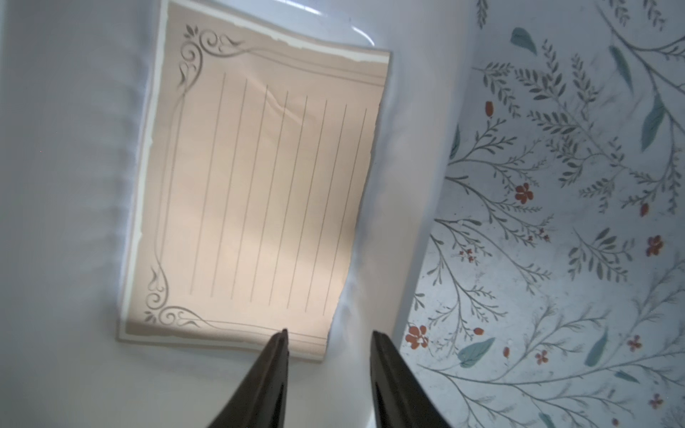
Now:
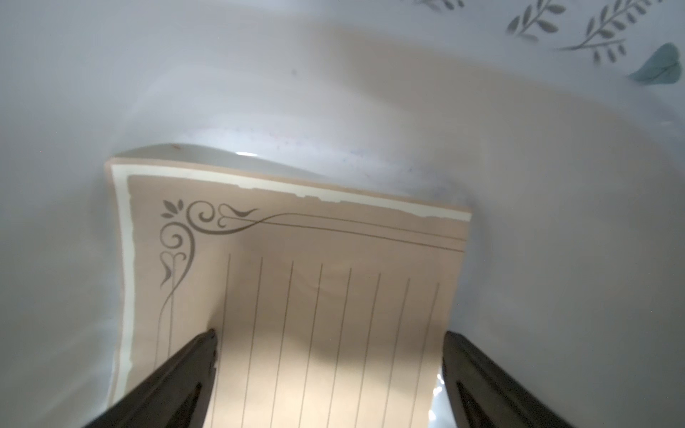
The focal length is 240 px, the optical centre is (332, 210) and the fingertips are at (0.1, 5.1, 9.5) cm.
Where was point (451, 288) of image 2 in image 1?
[374, 112]
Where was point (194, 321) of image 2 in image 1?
[197, 119]
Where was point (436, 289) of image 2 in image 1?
[364, 113]
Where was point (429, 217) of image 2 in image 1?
[362, 61]
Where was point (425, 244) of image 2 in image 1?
[358, 79]
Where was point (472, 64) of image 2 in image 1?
out of view
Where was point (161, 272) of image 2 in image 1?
[178, 77]
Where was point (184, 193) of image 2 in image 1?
[199, 22]
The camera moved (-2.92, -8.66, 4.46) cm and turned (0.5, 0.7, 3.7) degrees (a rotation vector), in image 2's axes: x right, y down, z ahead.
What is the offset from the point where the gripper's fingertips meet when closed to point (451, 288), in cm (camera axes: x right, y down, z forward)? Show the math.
Same point in image 1: (374, 112)
Lens distortion: small, but non-square pixels can throw off triangulation
Estimated depth ≈ 10.9 cm
Right of the camera ≈ 5.4 cm
Down from the camera ≈ 3.3 cm
Offset = (right, down, depth) − fingertips = (5.4, 3.3, 10.9) − (0.1, 5.1, 9.5) = (5.3, -1.8, 1.4) cm
Would closing now pinch that exact spot? no
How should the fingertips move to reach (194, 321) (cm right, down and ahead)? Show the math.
Same point in image 1: (197, 119)
Lens distortion: small, but non-square pixels can throw off triangulation
Estimated depth ≈ 9.6 cm
Right of the camera ≈ -5.5 cm
Down from the camera ≈ 4.2 cm
Offset = (right, down, depth) − fingertips = (-5.5, 4.2, 9.6) − (0.1, 5.1, 9.5) = (-5.6, -0.9, 0.1) cm
Would closing now pinch that exact spot? no
